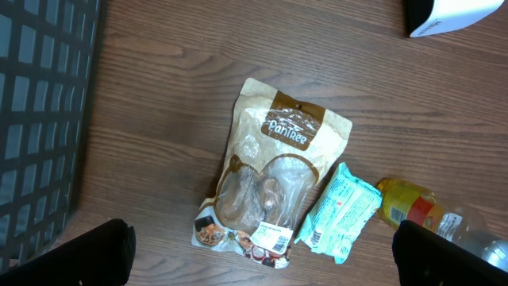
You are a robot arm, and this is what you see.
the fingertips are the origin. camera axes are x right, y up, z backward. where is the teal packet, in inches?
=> (4.8, -1.8, -9.5)
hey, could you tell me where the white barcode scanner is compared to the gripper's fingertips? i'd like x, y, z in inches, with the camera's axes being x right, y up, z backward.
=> (8.2, 7.1, -7.8)
